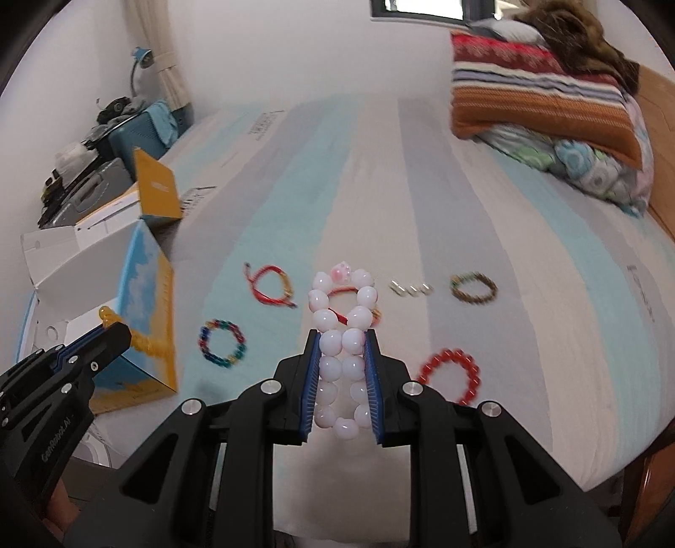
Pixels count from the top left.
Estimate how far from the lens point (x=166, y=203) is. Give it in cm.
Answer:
41.1 centimeters
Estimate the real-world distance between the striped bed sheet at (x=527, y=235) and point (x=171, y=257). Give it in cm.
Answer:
66.2 centimeters
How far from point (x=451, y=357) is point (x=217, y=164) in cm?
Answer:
81.0 centimeters
